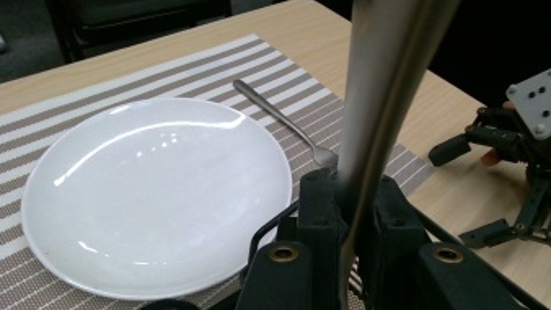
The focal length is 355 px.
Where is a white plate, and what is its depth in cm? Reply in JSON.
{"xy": [154, 190], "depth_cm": 29.1}
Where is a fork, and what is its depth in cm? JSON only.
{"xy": [286, 122], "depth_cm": 36.5}
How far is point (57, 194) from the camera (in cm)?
27.0
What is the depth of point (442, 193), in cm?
34.5
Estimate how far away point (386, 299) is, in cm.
8.2
